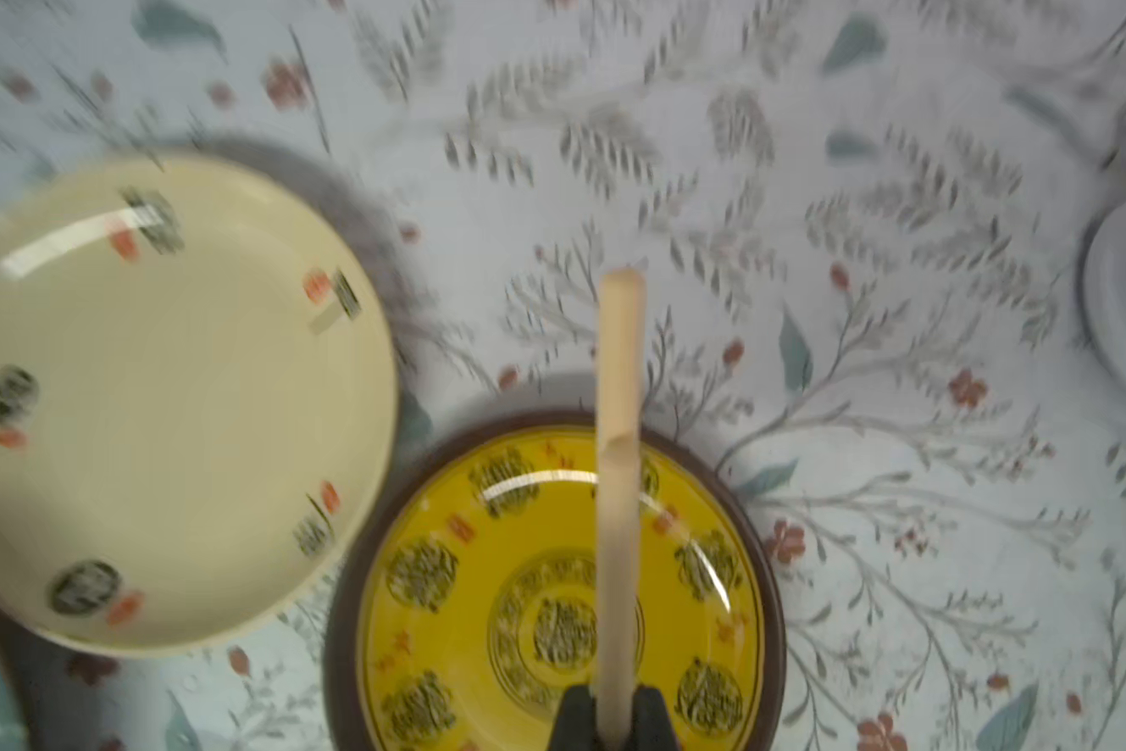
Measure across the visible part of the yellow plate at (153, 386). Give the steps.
Physical size ≈ 15.4 cm
Edges: (17, 203), (284, 604)
Apparent size = √((284 − 17)² + (604 − 203)²) = 482 px
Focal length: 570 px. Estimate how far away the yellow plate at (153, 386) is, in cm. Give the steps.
Distance from the camera = focal length × physical size / apparent size = 570 × 15.4 / 482 = 18.2 cm
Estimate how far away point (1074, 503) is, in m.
0.223
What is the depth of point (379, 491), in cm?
18.9
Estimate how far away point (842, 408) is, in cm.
22.0
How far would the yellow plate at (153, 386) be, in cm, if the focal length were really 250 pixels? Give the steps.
Distance from the camera = focal length × physical size / apparent size = 250 × 15.4 / 482 = 8.0 cm
